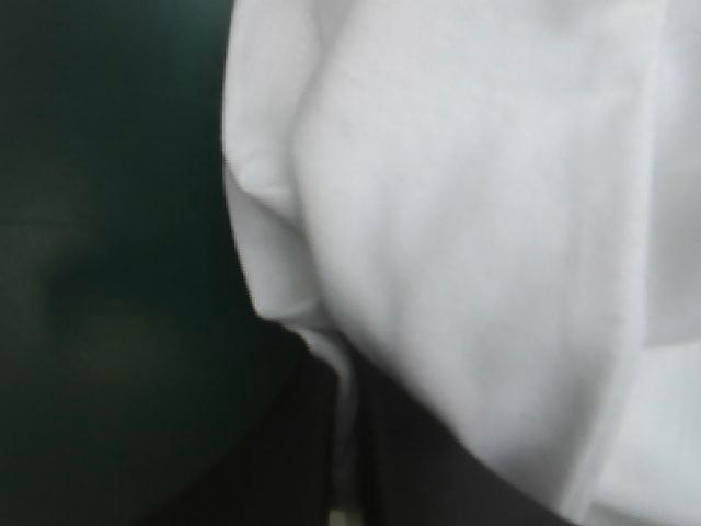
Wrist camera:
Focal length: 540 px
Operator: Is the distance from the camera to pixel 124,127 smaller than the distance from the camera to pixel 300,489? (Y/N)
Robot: N.
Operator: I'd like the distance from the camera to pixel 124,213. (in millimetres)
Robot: The distance from the camera to pixel 124,213 is 106 millimeters.
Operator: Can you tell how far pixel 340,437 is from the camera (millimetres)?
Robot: The camera sees pixel 340,437 at a depth of 105 millimeters.
